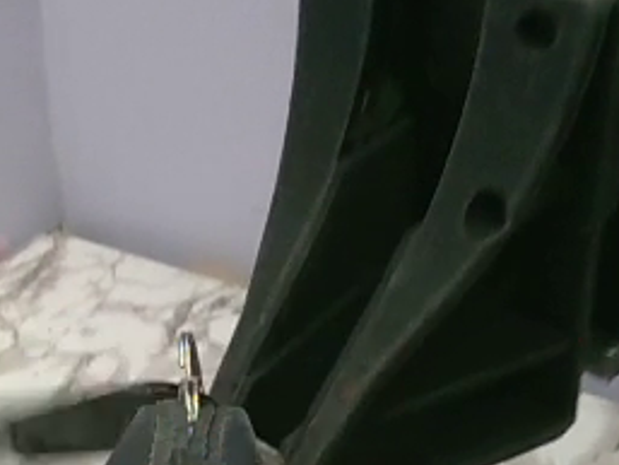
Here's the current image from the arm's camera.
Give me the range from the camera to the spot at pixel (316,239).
I'd say 0.19 m.
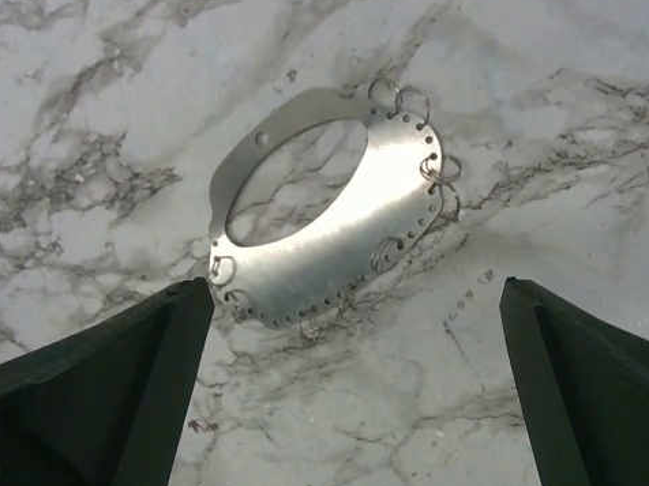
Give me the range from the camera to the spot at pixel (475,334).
I'd say 0.29 m.
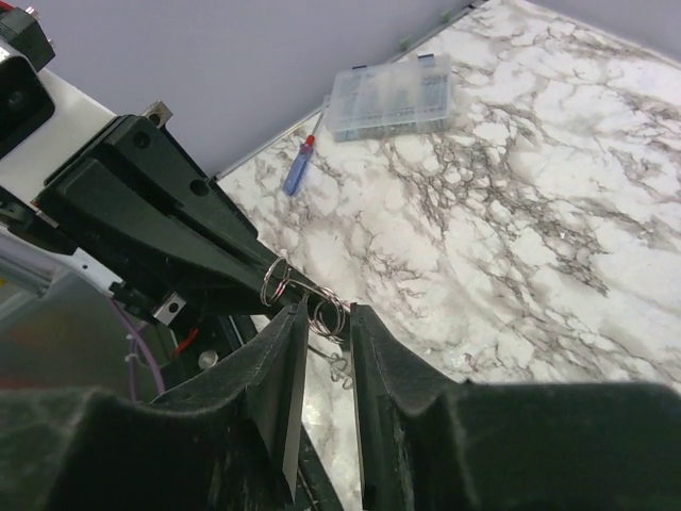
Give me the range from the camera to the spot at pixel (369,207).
I'd say 0.63 m.
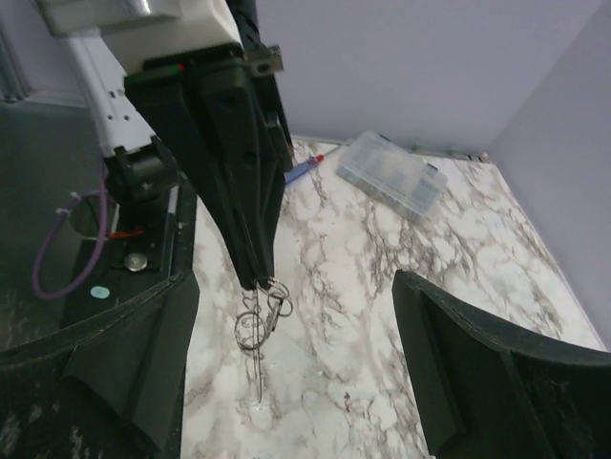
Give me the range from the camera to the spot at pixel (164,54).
I'd say 0.17 m.
